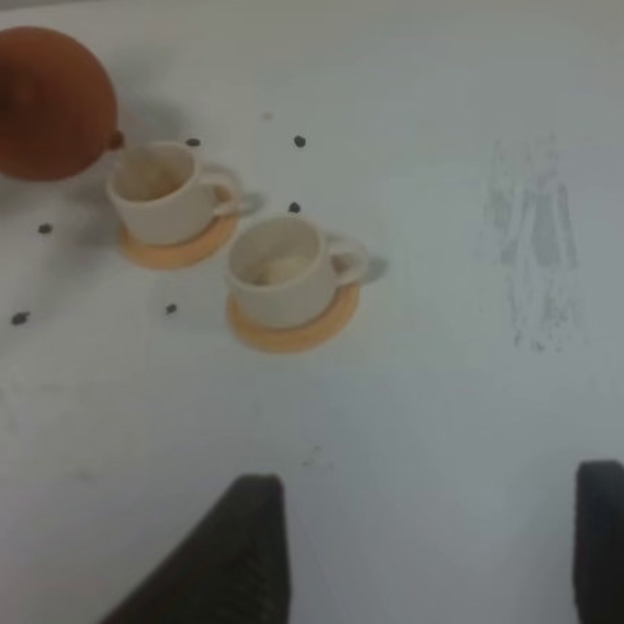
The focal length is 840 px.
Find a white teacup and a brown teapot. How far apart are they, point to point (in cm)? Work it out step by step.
White teacup: at (282, 260), depth ≈ 47.1 cm
Brown teapot: at (32, 94), depth ≈ 43.8 cm
Gap across the image ≈ 14.9 cm
Depth gap = 47.1 - 43.8 = 3.3 cm
Total distance = √(gap across the image² + depth gap²) = √(14.9² + 3.3²) = 15.3 cm
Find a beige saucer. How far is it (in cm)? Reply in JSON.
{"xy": [175, 255], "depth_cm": 49.7}
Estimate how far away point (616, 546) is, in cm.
9.8
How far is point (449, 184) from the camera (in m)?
0.515
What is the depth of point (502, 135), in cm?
53.8
